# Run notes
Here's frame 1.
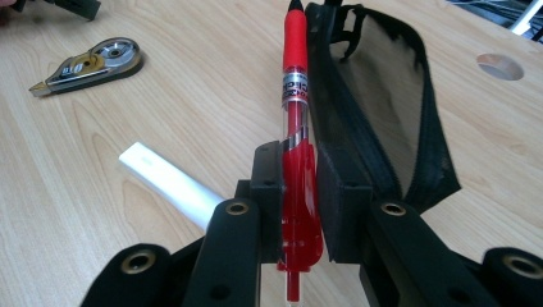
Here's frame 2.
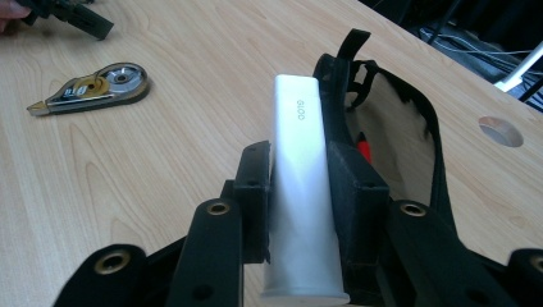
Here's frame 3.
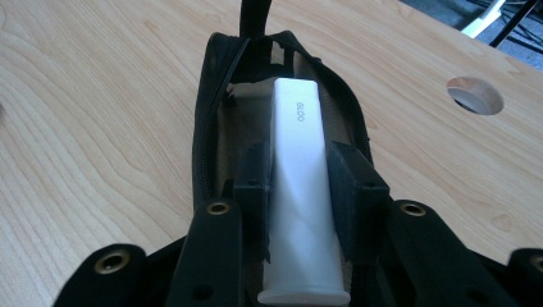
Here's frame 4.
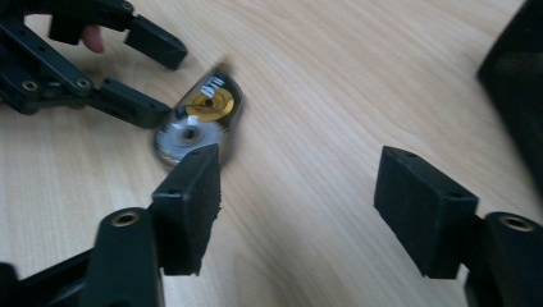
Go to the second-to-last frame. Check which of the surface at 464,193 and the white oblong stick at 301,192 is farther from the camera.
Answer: The surface at 464,193.
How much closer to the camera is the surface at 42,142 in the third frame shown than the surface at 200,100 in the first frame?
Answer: 6.6 centimeters.
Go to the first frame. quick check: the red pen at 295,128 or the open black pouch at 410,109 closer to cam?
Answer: The red pen.
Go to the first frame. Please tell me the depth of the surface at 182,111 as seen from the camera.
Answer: 25.4 centimeters.
